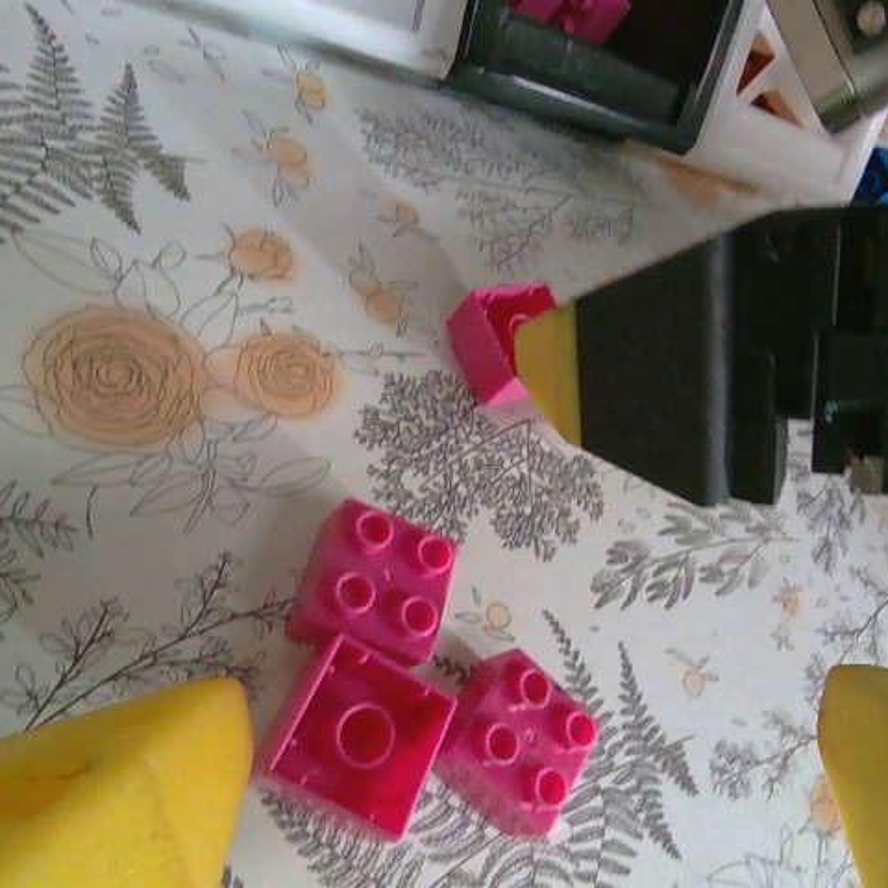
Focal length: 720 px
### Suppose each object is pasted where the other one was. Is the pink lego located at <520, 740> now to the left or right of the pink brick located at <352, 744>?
Left.

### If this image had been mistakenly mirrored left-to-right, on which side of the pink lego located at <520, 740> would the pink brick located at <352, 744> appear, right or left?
Right.

